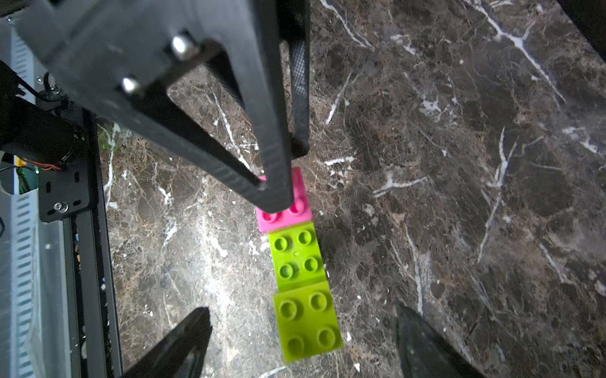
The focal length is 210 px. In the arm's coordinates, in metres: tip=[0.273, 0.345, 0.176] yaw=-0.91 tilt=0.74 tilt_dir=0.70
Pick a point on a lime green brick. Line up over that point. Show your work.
Lime green brick: pixel (306, 317)
Going straight down, the gripper lands at: (302, 307)
Gap right in the picture ≈ 0.002 m
Gap up in the picture ≈ -0.004 m
Picture right, in the arm's axes = (cos(yaw), sin(yaw)) = (cos(-0.91), sin(-0.91)) = (0.614, -0.790)
Picture up, in the arm's axes = (-sin(yaw), cos(yaw)) = (0.790, 0.614)
Move = gap right × picture right + gap up × picture up = 0.002 × (0.614, -0.790) + (-0.004) × (0.790, 0.614) = (-0.002, -0.004) m
Goal = tip + move = (0.273, 0.345) + (-0.002, -0.004) = (0.271, 0.341) m
Length of the move = √((-0.002)² + (-0.004)²) = 0.004 m
Already lined up (within 0.02 m)? 0.004 < 0.02, so yes
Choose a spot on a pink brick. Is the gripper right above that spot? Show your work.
Pink brick: pixel (297, 214)
Going straight down, the gripper lands at: (302, 307)
Gap right in the picture ≈ -0.003 m
Gap up in the picture ≈ 0.045 m
Picture right, in the arm's axes = (cos(yaw), sin(yaw)) = (cos(-0.91), sin(-0.91)) = (0.614, -0.790)
Picture up, in the arm's axes = (-sin(yaw), cos(yaw)) = (0.790, 0.614)
Move = gap right × picture right + gap up × picture up = -0.003 × (0.614, -0.790) + 0.045 × (0.790, 0.614) = (0.034, 0.030) m
Goal = tip + move = (0.273, 0.345) + (0.034, 0.030) = (0.307, 0.375) m
Length of the move = √(0.034² + 0.030²) = 0.045 m
Lined up (within 0.02 m)? 0.045 ≥ 0.02, so no
